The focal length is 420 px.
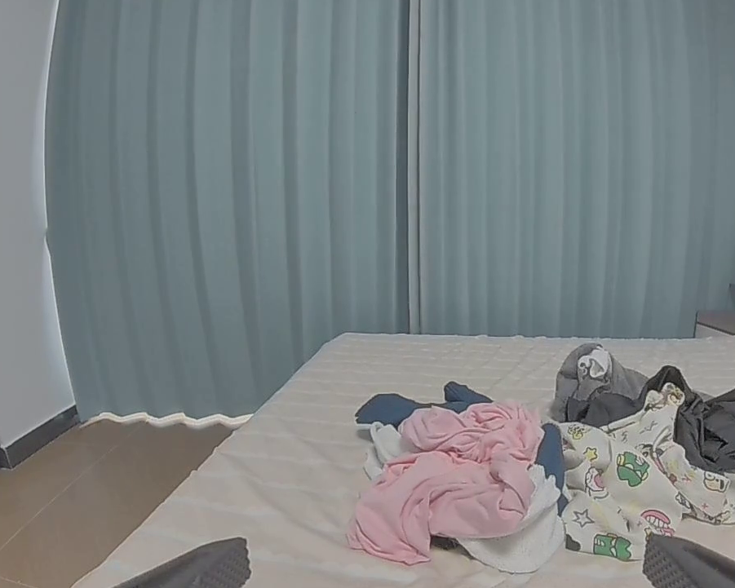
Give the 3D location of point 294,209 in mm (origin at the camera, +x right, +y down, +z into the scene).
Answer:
(-284, -324, 1629)

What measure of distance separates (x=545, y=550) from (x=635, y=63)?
1863 millimetres

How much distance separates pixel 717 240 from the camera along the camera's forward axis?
60.48 inches

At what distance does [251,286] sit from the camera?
1.686m

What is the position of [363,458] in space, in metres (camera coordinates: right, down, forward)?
(-0.012, 0.270, 0.667)

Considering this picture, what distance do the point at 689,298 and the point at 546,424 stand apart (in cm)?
165.5

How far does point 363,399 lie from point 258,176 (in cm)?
105.0

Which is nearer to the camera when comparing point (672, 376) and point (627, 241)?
point (672, 376)

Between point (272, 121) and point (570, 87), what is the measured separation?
45.68 inches

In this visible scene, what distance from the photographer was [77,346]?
178.1 centimetres

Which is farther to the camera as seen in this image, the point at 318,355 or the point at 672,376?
the point at 318,355

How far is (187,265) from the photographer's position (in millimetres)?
1688

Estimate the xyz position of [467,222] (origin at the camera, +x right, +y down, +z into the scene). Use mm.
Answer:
(373, -278, 1577)

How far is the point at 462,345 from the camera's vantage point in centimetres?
134.3

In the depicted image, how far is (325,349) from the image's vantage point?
135.8 cm

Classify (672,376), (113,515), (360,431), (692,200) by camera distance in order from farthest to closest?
(692,200)
(113,515)
(360,431)
(672,376)

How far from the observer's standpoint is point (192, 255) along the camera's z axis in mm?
1680

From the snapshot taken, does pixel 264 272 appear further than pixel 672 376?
Yes

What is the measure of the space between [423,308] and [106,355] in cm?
142.2

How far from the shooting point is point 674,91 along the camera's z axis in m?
1.426

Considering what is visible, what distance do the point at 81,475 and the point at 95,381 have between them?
1.651ft

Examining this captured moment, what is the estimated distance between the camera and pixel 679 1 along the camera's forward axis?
135.7 cm

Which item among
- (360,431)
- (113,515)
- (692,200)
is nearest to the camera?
(360,431)
